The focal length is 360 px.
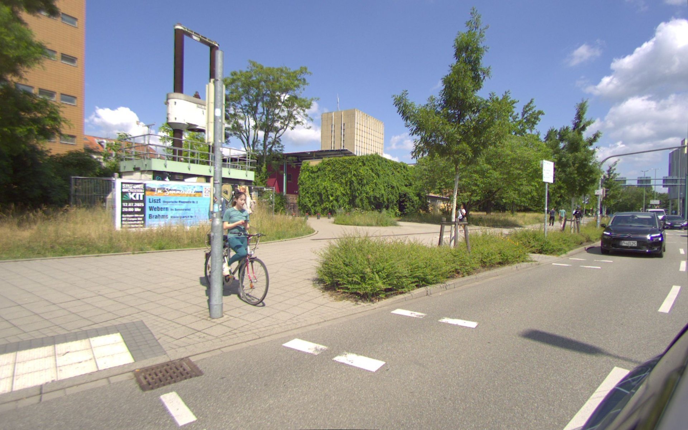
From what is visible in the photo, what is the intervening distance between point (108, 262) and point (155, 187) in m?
4.87

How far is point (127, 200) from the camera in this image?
11.6 meters

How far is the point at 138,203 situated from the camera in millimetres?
11851

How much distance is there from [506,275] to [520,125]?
36757 mm

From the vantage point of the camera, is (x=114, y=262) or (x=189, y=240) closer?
(x=114, y=262)

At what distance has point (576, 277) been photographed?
8.20 m

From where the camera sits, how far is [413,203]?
35864mm

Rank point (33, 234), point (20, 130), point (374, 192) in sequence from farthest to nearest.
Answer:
point (374, 192)
point (20, 130)
point (33, 234)

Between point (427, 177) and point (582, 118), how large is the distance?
40.2 ft

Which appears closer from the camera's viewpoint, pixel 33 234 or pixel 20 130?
pixel 33 234

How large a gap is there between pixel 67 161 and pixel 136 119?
32.3 feet

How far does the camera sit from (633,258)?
12.0 metres

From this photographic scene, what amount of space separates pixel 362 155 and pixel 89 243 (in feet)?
87.6

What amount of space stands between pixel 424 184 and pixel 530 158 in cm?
756

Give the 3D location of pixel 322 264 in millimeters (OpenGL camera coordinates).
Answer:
(-322, -994, -6846)

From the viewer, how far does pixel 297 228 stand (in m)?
15.6

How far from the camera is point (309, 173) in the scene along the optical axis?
3628cm

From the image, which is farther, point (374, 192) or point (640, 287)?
point (374, 192)

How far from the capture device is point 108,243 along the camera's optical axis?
30.8 feet

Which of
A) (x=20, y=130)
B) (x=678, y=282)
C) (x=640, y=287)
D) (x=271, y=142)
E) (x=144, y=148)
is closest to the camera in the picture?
(x=640, y=287)

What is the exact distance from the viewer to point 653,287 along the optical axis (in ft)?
23.5

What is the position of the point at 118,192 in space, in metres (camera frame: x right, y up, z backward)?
(-7.10, 0.57, -11.45)

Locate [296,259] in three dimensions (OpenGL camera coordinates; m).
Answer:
(-1.12, -1.21, -9.26)
